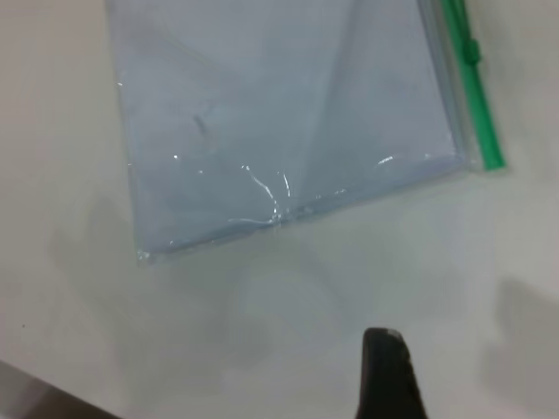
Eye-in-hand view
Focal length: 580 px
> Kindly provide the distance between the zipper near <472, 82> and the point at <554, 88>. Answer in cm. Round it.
4 cm
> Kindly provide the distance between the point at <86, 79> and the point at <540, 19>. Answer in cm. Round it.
30 cm
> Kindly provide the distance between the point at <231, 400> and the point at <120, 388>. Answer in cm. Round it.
8 cm
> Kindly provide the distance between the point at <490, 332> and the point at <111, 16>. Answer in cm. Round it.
32 cm
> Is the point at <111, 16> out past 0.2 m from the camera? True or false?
true
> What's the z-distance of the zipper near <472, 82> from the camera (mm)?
306 mm
